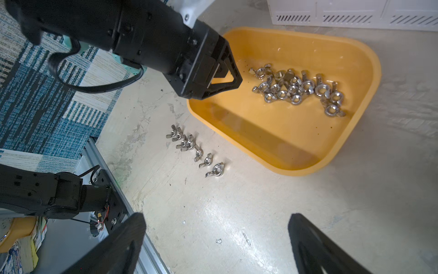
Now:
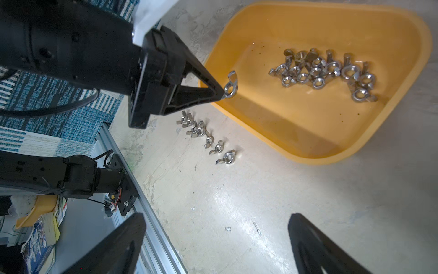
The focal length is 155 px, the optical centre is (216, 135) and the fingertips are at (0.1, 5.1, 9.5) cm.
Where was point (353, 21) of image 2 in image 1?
[321, 48]
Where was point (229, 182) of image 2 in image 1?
[219, 194]
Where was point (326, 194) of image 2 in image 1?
[308, 202]
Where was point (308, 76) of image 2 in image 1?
[287, 93]
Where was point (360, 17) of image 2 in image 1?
[326, 45]
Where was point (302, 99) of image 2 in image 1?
[283, 113]
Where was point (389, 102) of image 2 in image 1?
[353, 116]
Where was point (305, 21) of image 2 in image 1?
[282, 45]
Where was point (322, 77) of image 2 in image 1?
[299, 95]
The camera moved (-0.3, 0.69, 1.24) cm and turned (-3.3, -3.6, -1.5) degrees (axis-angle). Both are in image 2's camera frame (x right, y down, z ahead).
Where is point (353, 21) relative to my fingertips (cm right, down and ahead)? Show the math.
In image 1: (321, 48)
Lens distortion: small
Corrected for the turn = (321, 48) rotated by (3.3, 3.6, 1.5) degrees = (343, 34)
Shift in y = 34 - 21 = 13 px
Pixels from centre = 34 - 135 = -101 px
Depth = (focal length * move down - pixels from centre * move ahead) / shift = (155 * 0.69 - (-101) * 1.24) / 13 = (106.95 - (-125.24)) / 13 = 232.19 / 13 = 17.9 cm
Right of the camera ~ 16.0 cm
Down from the camera ~ -12.4 cm
Offset = (right, down, depth) - fingertips = (16.0, -12.4, 17.9) - (0.1, 5.1, 9.5) = (15.9, -17.5, 8.4) cm
If I closed now, would that point be between the fingertips? no
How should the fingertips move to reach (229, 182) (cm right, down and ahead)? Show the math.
In image 1: (219, 194)
Lens distortion: small
Corrected for the turn = (219, 194) rotated by (3.3, 3.6, 1.5) degrees = (227, 184)
Shift in x = 227 - 229 = -2 px, too small to triangulate
Depth by eye ~ 27.0 cm
Right of the camera ~ 2.4 cm
Down from the camera ~ 7.6 cm
Offset = (right, down, depth) - fingertips = (2.4, 7.6, 27.0) - (0.1, 5.1, 9.5) = (2.3, 2.5, 17.5) cm
If I closed now, would that point be between the fingertips? no
